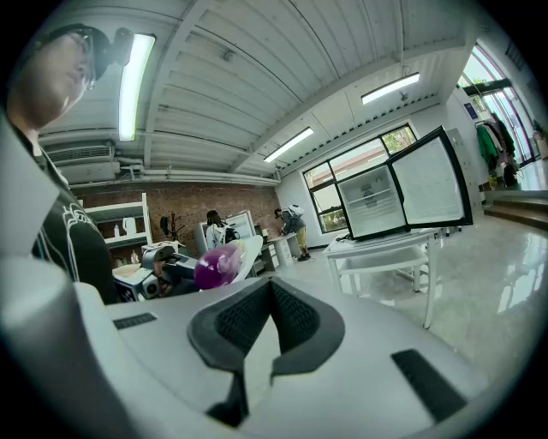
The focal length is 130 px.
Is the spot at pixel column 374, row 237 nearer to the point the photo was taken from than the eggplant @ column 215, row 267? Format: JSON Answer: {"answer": false}
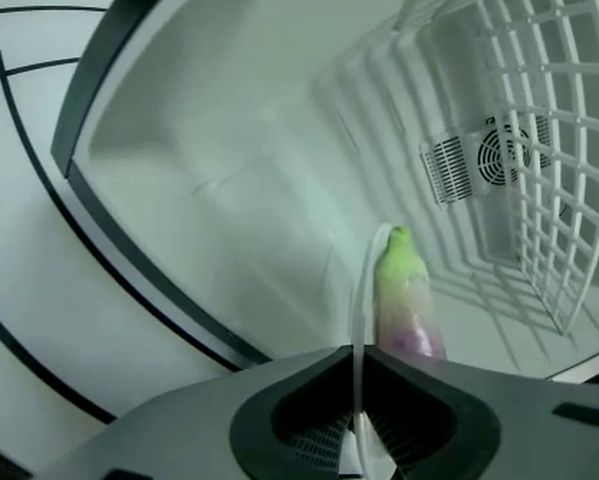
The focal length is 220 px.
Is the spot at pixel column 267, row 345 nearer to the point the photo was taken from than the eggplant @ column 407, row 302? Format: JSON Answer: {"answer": false}
